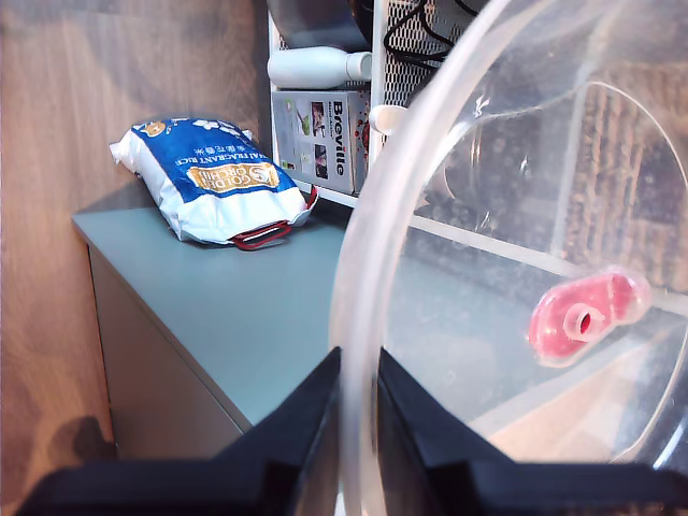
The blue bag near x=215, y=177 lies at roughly 0.891 m from the camera.
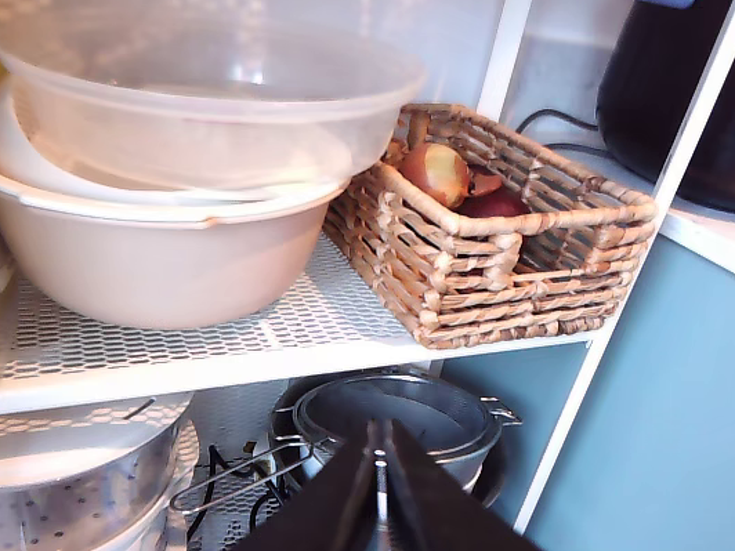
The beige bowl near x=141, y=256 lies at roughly 0.340 m from the camera.
